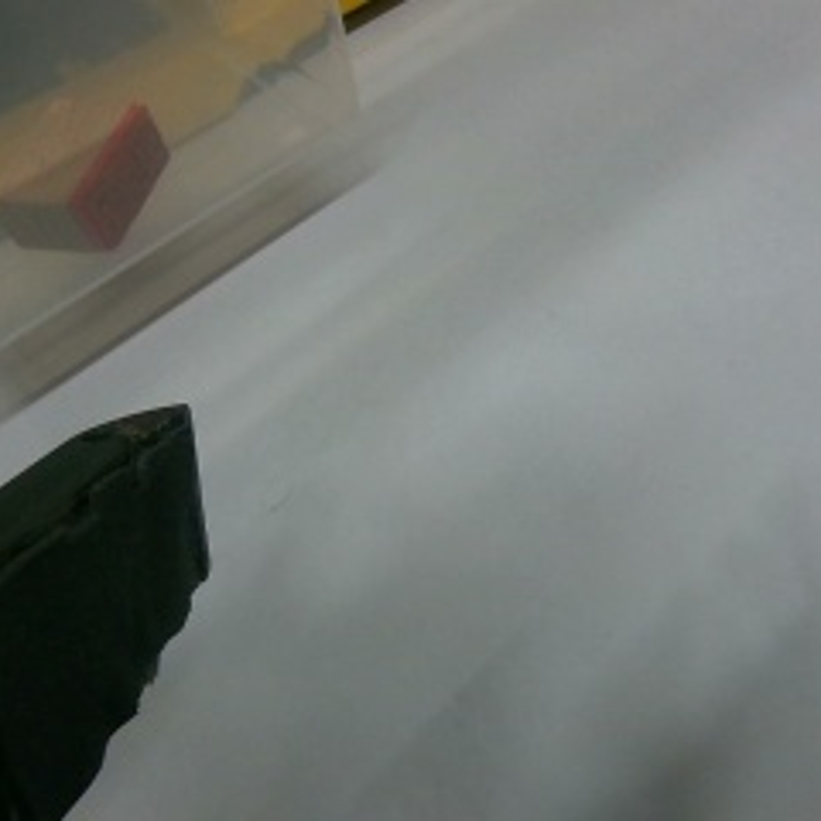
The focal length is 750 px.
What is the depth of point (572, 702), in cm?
13.1
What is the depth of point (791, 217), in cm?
19.4
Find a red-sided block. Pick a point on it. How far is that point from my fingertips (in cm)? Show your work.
Where the fingertips would meet: at (562, 460), depth ≈ 11.4 cm
Red-sided block: at (80, 179), depth ≈ 15.0 cm
Ahead = object depth - fingertip depth = 15.0 - 11.4 = 3.6 cm
Right of the fingertips ≈ -9.5 cm
Down from the fingertips ≈ -5.5 cm
Straight-line distance = √(ahead² + right² + down²) = √(3.6² + (-9.5)² + (-5.5)²) = 11.6 cm
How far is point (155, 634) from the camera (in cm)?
8.0
